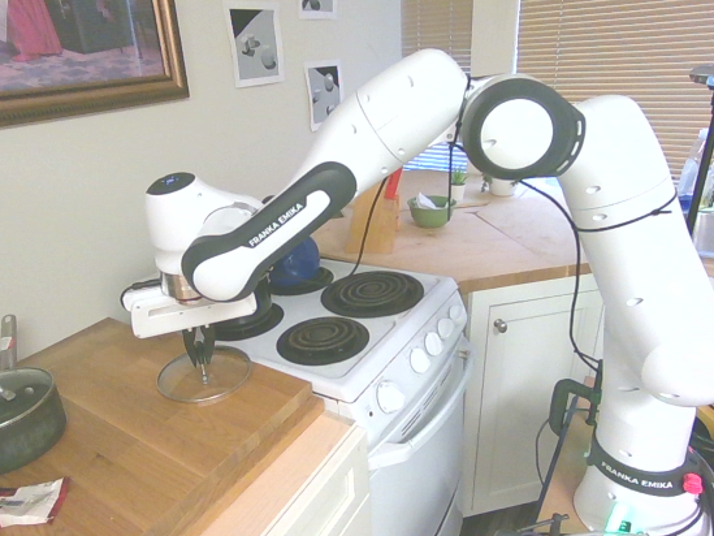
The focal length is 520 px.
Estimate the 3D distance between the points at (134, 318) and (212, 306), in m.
0.120
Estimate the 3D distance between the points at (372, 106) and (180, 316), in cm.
44.9
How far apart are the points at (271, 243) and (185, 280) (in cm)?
19.3
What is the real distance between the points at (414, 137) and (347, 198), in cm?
10.4
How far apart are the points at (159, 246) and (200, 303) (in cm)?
13.3
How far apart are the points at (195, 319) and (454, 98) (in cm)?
51.4
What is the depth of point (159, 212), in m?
0.702
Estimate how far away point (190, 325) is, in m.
0.842
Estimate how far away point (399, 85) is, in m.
0.583
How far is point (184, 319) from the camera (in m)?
0.830
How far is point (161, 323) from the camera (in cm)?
82.0
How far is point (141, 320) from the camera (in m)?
0.804
